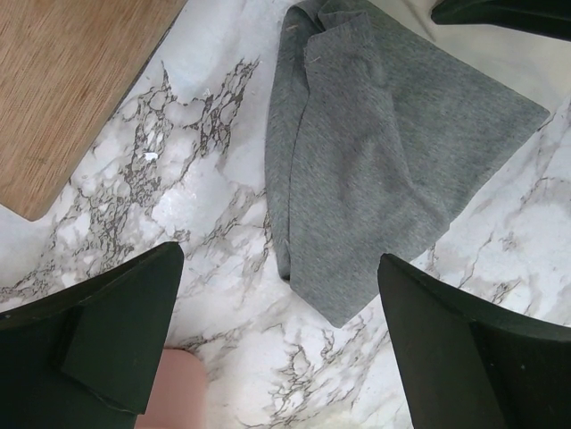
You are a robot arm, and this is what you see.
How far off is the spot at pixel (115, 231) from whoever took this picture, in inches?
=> 9.6
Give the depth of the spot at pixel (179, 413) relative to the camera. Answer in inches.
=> 8.5
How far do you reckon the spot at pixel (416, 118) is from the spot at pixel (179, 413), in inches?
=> 9.6
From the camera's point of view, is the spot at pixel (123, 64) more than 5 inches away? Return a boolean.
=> True
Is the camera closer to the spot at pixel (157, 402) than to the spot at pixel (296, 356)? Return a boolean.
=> True
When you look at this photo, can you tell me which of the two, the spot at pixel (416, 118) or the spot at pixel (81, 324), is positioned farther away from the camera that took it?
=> spot at pixel (416, 118)
